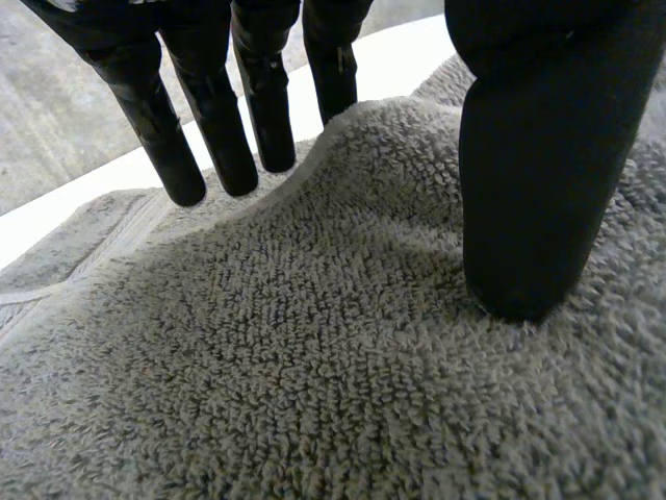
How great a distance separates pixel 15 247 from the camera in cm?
32.4

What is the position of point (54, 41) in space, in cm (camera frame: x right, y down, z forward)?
(-31.1, -23.6, 45.1)

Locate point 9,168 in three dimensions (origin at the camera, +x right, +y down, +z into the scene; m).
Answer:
(-0.351, -0.092, 0.439)

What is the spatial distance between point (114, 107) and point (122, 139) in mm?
38

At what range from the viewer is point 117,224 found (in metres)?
0.22

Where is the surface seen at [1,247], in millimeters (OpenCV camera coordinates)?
(-274, -5, 334)

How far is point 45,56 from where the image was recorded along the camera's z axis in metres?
0.45

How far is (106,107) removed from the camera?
49.8 centimetres

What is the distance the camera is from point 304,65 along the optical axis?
69.9 centimetres

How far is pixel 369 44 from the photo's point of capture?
0.69 metres

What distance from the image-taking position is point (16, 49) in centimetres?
42.8

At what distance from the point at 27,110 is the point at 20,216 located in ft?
0.40

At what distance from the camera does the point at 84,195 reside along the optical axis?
1.328ft

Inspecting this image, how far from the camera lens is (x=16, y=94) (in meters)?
0.43
